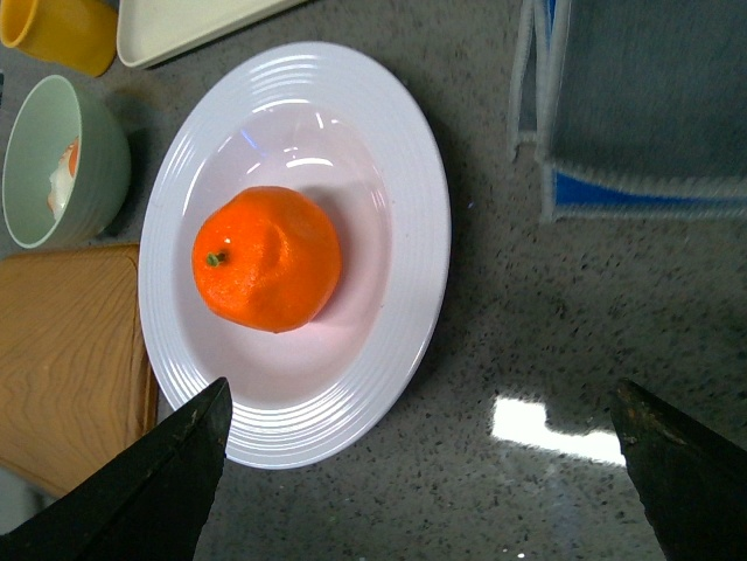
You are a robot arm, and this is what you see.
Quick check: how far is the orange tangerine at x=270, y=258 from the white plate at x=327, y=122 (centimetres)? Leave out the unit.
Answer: 8.2
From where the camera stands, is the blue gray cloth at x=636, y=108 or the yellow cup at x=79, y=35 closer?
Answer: blue gray cloth
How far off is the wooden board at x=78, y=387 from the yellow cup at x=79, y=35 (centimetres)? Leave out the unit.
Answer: 29.9
